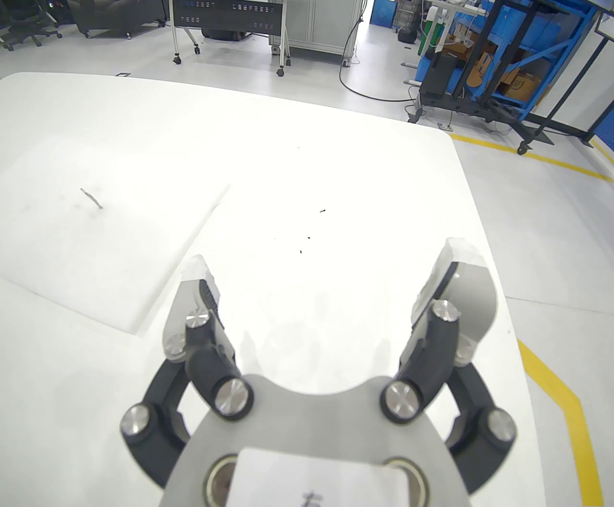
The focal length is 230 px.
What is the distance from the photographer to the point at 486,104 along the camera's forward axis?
1.892 m

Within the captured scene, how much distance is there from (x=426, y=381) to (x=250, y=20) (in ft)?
9.474

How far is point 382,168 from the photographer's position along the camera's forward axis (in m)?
0.340

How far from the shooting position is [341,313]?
212mm

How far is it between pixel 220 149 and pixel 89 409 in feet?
1.045

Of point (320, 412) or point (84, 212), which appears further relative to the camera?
point (84, 212)

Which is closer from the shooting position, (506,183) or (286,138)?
(286,138)

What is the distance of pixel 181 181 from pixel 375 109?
2207 mm

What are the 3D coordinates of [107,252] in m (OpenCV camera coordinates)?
(-0.205, 0.009, 0.222)

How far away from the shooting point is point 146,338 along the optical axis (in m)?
0.184

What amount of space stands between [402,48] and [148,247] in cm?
483.1

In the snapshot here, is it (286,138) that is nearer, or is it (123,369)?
(123,369)

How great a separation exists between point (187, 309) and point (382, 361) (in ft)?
0.557

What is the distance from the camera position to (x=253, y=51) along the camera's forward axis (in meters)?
2.633

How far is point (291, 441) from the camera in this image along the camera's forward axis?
0.161 feet

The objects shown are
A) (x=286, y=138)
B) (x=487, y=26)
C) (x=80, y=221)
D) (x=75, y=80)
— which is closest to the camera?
(x=80, y=221)

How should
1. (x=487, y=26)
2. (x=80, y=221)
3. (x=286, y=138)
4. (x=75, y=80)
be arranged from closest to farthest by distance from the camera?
(x=80, y=221) < (x=286, y=138) < (x=75, y=80) < (x=487, y=26)

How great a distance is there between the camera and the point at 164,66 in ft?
7.091

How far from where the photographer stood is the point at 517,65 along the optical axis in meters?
1.752

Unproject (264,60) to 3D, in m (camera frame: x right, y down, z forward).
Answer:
(-0.496, -2.053, 2.479)

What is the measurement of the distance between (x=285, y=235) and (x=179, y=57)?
2988 millimetres

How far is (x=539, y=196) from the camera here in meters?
1.451

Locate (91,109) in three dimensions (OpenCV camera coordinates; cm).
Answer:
(-38.6, -23.7, 37.0)
